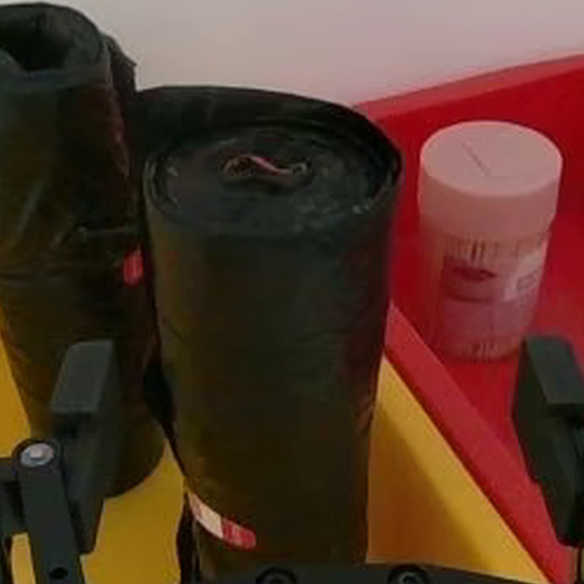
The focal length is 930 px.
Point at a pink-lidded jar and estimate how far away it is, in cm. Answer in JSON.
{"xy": [489, 172], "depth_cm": 33.8}
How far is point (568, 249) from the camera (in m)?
0.440
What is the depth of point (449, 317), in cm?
36.9
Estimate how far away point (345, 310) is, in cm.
18.0
